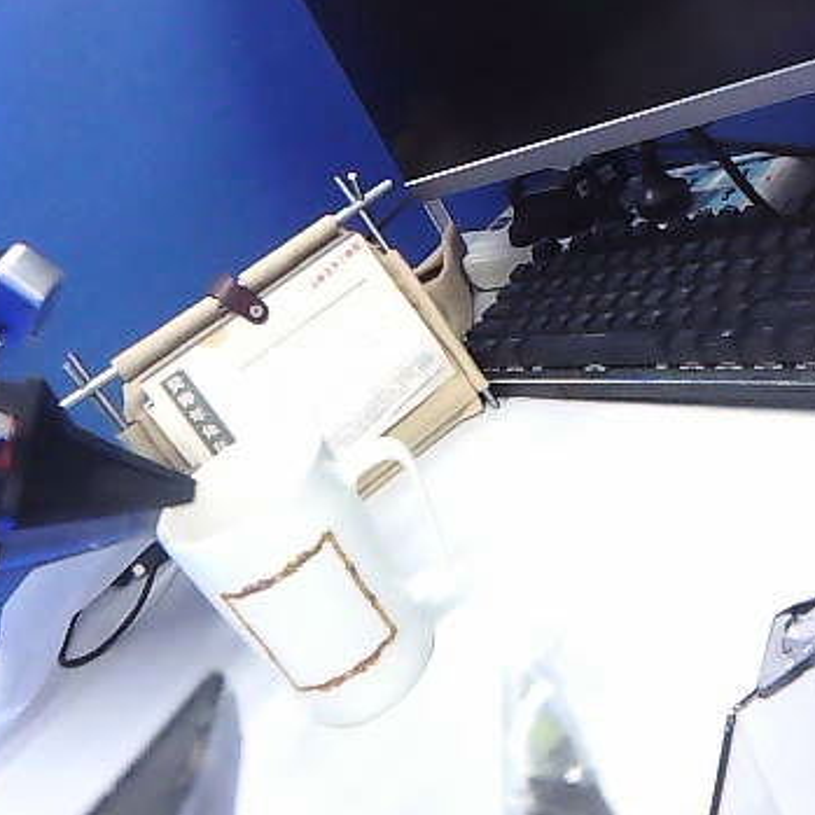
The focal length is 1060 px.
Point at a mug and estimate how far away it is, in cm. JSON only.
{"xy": [297, 570], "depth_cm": 45.5}
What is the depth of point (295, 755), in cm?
49.5
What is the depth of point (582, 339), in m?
0.630
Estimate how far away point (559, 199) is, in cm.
77.8
